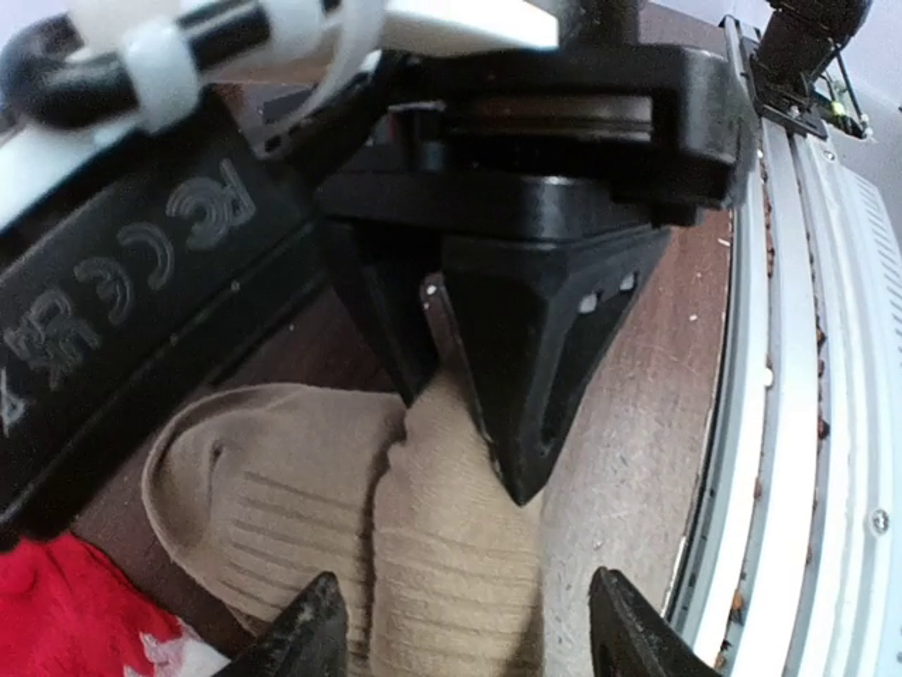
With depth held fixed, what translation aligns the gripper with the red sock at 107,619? 11.3 cm left and 3.3 cm down
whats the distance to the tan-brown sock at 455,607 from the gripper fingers 0.4 cm
